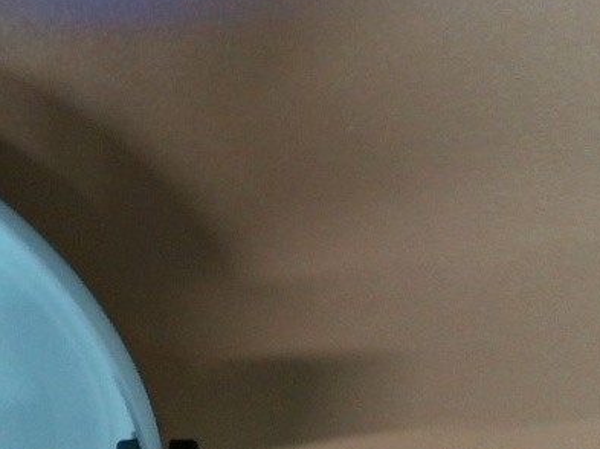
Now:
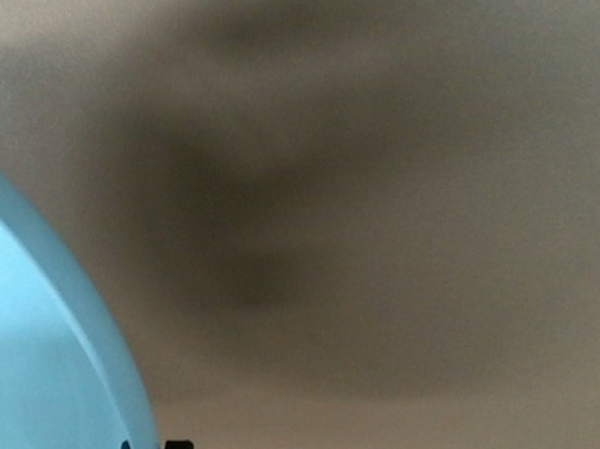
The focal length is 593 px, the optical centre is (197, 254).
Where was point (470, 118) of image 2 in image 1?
[284, 135]
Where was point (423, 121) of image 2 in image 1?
[200, 142]
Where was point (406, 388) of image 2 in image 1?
out of view
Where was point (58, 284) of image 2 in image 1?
moved
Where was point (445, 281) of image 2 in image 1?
[264, 401]
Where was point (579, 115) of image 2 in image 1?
[473, 129]
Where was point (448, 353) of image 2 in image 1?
out of view
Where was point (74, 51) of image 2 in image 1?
out of view
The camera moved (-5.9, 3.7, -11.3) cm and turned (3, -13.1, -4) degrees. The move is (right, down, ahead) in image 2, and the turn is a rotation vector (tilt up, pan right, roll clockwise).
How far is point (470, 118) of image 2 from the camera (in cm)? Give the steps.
In image 1: (284, 135)
Lens distortion: small
Corrected for the turn = (284, 135) rotated by (-3, 13.1, 4) degrees = (436, 172)
Parallax in y = 172 − 118 = 54 px
Pixels from centre = 172 − 254 = -82 px
Depth = (focal length × move down − pixels from centre × move ahead) / parallax = (593 × 3.7 − (-82) × (-11.3)) / 54 = (2194.1 − 926.6) / 54 = 1267.5 / 54 = 23.5 cm
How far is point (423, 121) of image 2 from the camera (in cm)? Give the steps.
In image 1: (200, 142)
Lens distortion: small
Corrected for the turn = (200, 142) rotated by (-3, 13.1, 4) degrees = (344, 176)
Parallax in x = 344 − 423 = -79 px
Pixels from centre = 344 − 197 = 147 px
Depth = (focal length × move right − pixels from centre × move ahead) / parallax = (593 × (-5.9) − 147 × (-11.3)) / (-79) = (-3498.7 − (-1661.1)) / (-79) = -1837.6 / (-79) = 23.3 cm
